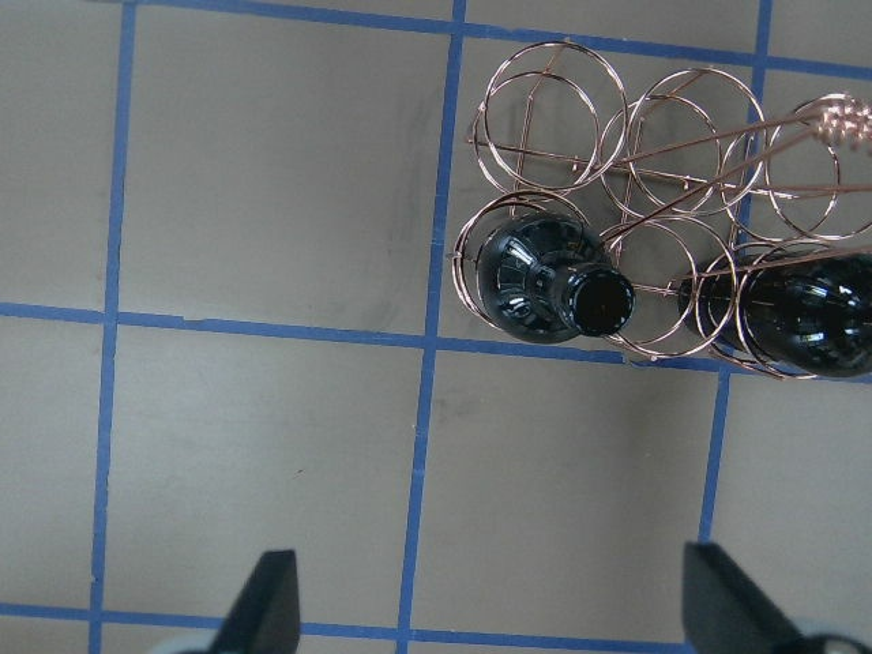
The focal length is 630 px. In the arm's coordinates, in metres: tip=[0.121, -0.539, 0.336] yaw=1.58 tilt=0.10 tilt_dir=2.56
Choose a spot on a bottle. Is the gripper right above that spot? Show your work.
Bottle: pixel (807, 309)
Going straight down, the gripper lands at: (435, 394)
Error right in the image ≈ 0.192 m
Error up in the image ≈ 0.059 m
Image right, in the arm's axes = (cos(yaw), sin(yaw)) = (cos(1.58), sin(1.58)) = (-0.009, 1.000)
Image up, in the arm's axes = (-sin(yaw), cos(yaw)) = (-1.000, -0.009)
Move = error right × image right + error up × image up = 0.192 × (-0.009, 1.000) + 0.059 × (-1.000, -0.009) = (-0.061, 0.191) m
New position = tip + move = (0.121, -0.539) + (-0.061, 0.191) = (0.060, -0.348) m
Length of the move = √((-0.061)² + 0.191²) = 0.201 m
Lined up (within 0.02 m)? 0.201 ≥ 0.02, so no
